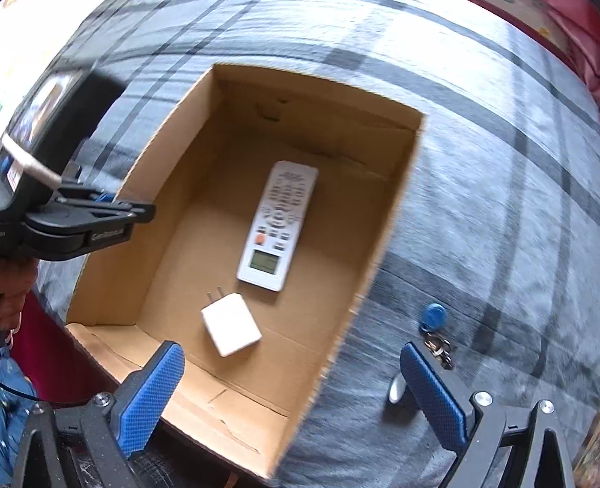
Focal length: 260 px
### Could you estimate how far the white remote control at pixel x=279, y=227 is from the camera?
25.7 cm

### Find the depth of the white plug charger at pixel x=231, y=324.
22.8 cm

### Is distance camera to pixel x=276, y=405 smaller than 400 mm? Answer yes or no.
yes

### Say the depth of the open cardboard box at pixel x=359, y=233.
26.8 cm

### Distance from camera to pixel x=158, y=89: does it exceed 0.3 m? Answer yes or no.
yes

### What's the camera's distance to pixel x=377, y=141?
23.4 cm

